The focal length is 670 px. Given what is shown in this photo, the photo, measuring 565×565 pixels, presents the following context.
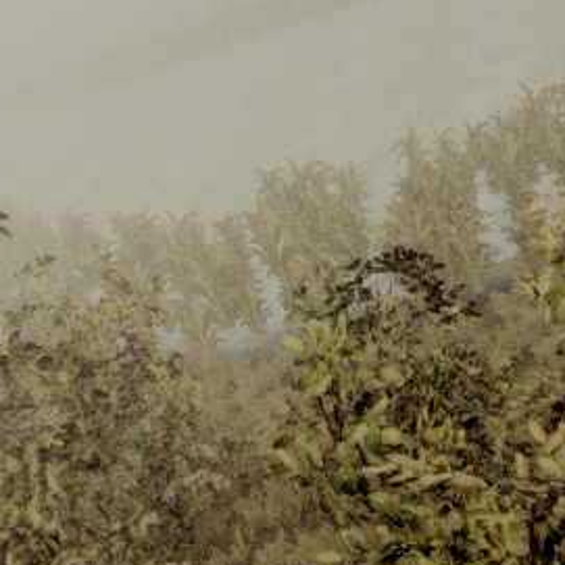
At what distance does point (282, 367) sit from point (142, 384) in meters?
3.69

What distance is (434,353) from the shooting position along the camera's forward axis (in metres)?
5.36

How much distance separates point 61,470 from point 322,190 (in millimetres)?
11188

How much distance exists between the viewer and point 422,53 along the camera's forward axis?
25.7 metres

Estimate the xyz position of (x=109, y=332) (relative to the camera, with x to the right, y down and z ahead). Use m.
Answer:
(-1.97, 0.53, 7.46)

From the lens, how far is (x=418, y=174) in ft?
49.9

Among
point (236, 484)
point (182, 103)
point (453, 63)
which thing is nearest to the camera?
point (236, 484)

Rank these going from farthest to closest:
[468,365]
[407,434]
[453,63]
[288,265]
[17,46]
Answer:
1. [17,46]
2. [453,63]
3. [288,265]
4. [468,365]
5. [407,434]

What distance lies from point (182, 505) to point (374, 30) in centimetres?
2703

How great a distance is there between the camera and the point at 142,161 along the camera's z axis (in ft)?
85.6

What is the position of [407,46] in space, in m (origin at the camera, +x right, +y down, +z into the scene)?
(5.01, -9.71, 27.00)

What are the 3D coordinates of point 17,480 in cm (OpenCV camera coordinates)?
(-223, 162, 558)

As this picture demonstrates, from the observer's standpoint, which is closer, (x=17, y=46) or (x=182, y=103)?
(x=182, y=103)

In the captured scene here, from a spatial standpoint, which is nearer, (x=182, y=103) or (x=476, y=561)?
(x=476, y=561)

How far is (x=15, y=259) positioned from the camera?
16.2 meters

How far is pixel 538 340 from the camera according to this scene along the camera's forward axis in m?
10.3

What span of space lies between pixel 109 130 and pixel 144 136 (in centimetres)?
393

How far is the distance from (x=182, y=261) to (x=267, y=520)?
640 centimetres

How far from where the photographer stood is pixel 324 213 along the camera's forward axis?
44.2 ft

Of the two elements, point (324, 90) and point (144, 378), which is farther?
point (324, 90)

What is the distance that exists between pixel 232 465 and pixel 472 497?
22.2ft
